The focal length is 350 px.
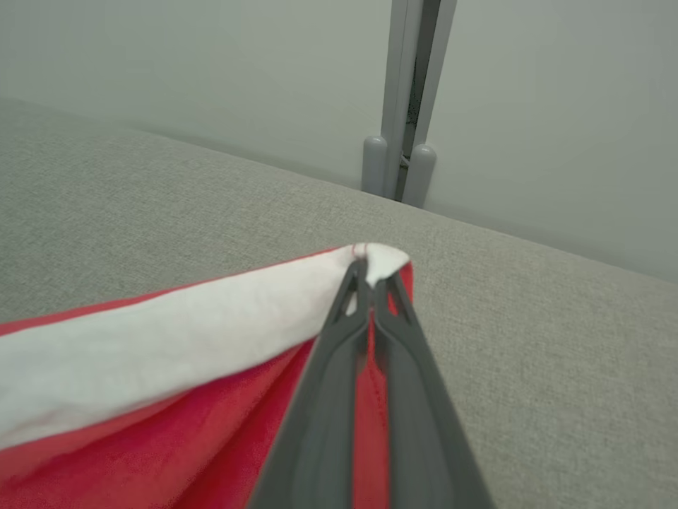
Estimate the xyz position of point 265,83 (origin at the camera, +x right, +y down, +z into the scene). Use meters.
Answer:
(-0.112, -0.263, 0.533)

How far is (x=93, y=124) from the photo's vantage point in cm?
35.2

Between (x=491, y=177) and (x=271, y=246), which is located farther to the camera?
(x=491, y=177)

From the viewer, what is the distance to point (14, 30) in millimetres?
658

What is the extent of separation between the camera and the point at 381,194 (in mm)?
604

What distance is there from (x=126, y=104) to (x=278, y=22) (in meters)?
0.404

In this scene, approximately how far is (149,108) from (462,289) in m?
0.700

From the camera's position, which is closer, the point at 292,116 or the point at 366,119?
the point at 366,119

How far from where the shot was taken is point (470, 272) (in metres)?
0.228

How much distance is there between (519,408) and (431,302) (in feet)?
0.243

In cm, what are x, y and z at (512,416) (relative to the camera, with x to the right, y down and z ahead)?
(8.7, 8.2, 16.5)

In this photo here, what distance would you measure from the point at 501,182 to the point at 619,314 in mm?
343

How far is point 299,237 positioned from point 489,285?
134 millimetres

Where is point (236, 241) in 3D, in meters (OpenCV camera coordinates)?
(-0.069, -0.009, 0.241)

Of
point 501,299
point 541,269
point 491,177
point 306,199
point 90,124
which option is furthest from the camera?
point 491,177

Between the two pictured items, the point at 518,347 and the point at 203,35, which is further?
the point at 203,35

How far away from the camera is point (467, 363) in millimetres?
182

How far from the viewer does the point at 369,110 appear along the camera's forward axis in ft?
1.638

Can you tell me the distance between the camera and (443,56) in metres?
0.414

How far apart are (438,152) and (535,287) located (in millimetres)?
347

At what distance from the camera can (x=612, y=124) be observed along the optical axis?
0.381 metres

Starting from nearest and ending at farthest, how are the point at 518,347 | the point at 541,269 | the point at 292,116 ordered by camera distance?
the point at 518,347 < the point at 541,269 < the point at 292,116

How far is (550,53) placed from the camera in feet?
1.181
